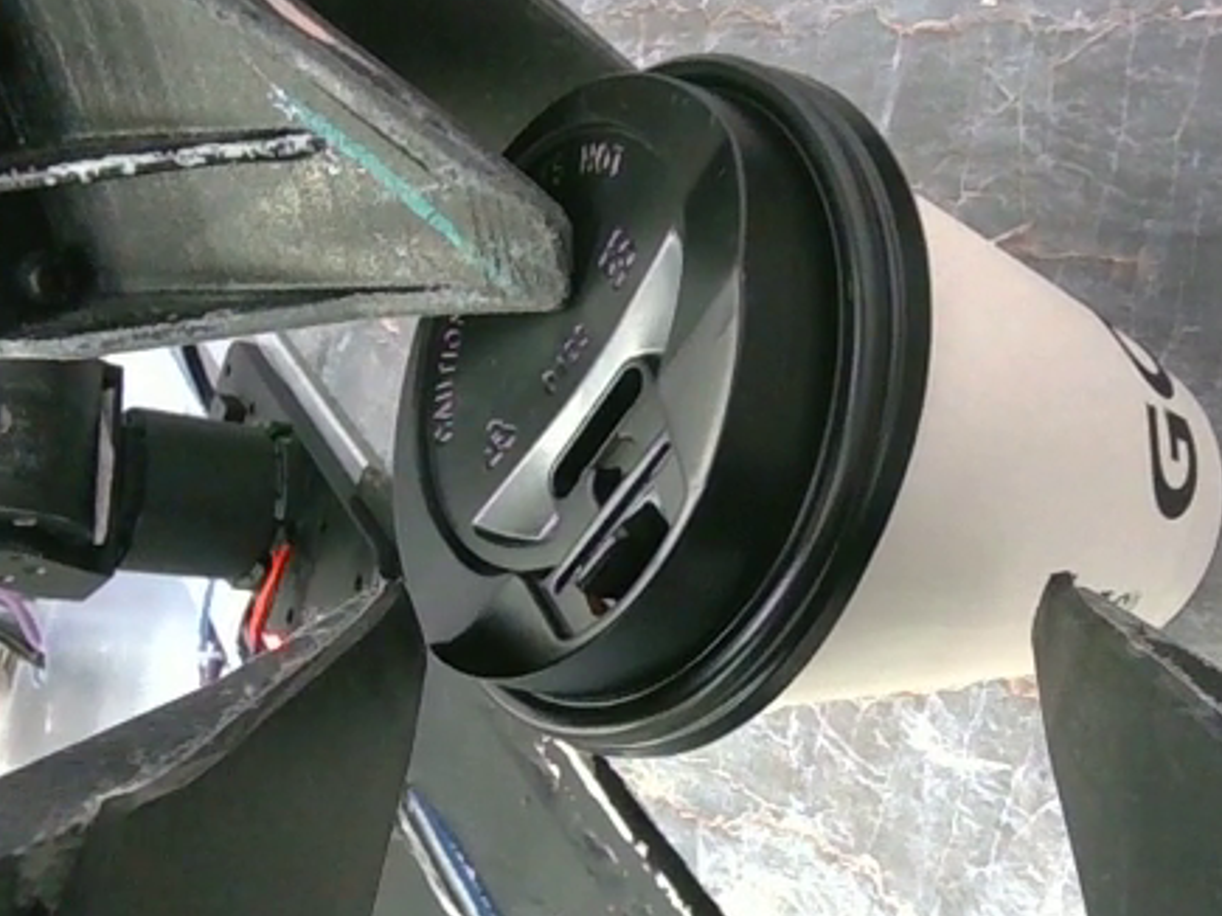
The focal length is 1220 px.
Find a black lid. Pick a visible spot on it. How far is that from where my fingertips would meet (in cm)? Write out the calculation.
Where the fingertips would meet: pixel (725, 613), depth ~ 15.0 cm
Black lid: pixel (658, 431), depth ~ 13.5 cm
Ahead = object depth - fingertip depth = 13.5 - 15.0 = -1.5 cm
Right of the fingertips ~ -0.7 cm
Down from the fingertips ~ -2.2 cm
Straight-line distance = sqrt(ahead**2 + right**2 + down**2) = sqrt((-1.5)**2 + (-0.7)**2 + (-2.2)**2) = 2.8 cm
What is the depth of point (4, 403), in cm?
39.5
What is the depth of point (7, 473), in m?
0.39
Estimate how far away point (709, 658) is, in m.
0.13
